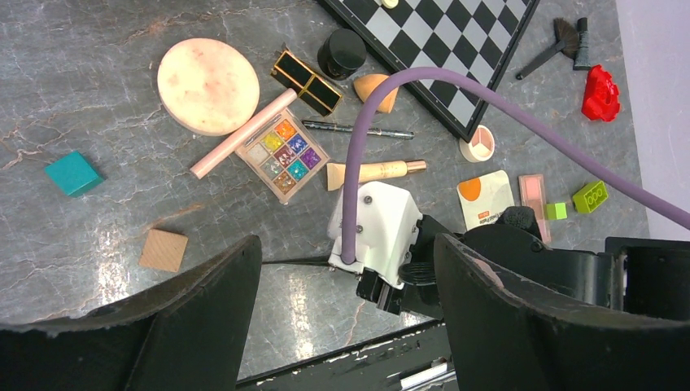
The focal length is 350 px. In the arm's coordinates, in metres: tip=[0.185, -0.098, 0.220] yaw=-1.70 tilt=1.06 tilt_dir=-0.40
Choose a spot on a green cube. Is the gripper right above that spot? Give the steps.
Green cube: pixel (72, 174)
Where the gripper would land: (250, 239)
Offset right in the picture ≈ -0.139 m
Offset up in the picture ≈ 0.050 m
Picture right, in the arm's axes = (cos(yaw), sin(yaw)) = (cos(-1.70), sin(-1.70)) = (-0.129, -0.992)
Picture up, in the arm's axes = (-sin(yaw), cos(yaw)) = (0.992, -0.129)
Move = offset right × picture right + offset up × picture up = -0.139 × (-0.129, -0.992) + 0.050 × (0.992, -0.129) = (0.068, 0.131) m
Goal = tip + move = (0.185, -0.098) + (0.068, 0.131) = (0.253, 0.033) m
Length of the move = √(0.068² + 0.131²) = 0.148 m
Lined up (within 0.02 m)? 0.148 ≥ 0.02, so no
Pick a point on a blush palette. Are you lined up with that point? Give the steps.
Blush palette: pixel (286, 158)
Where the gripper would land: (250, 239)
Offset right in the picture ≈ 0.032 m
Offset up in the picture ≈ 0.082 m
Picture right, in the arm's axes = (cos(yaw), sin(yaw)) = (cos(-1.70), sin(-1.70)) = (-0.129, -0.992)
Picture up, in the arm's axes = (-sin(yaw), cos(yaw)) = (0.992, -0.129)
Move = offset right × picture right + offset up × picture up = 0.032 × (-0.129, -0.992) + 0.082 × (0.992, -0.129) = (0.077, -0.042) m
Goal = tip + move = (0.185, -0.098) + (0.077, -0.042) = (0.262, -0.140) m
Length of the move = √(0.077² + (-0.042)²) = 0.088 m
Lined up (within 0.02 m)? 0.088 ≥ 0.02, so no
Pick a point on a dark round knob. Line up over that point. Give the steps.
Dark round knob: pixel (341, 56)
Where the gripper would land: (250, 239)
Offset right in the picture ≈ 0.079 m
Offset up in the picture ≈ 0.188 m
Picture right, in the arm's axes = (cos(yaw), sin(yaw)) = (cos(-1.70), sin(-1.70)) = (-0.129, -0.992)
Picture up, in the arm's axes = (-sin(yaw), cos(yaw)) = (0.992, -0.129)
Move = offset right × picture right + offset up × picture up = 0.079 × (-0.129, -0.992) + 0.188 × (0.992, -0.129) = (0.176, -0.103) m
Goal = tip + move = (0.185, -0.098) + (0.176, -0.103) = (0.361, -0.201) m
Length of the move = √(0.176² + (-0.103)²) = 0.204 m
Lined up before moving (within 0.02 m)? 0.204 ≥ 0.02, so no
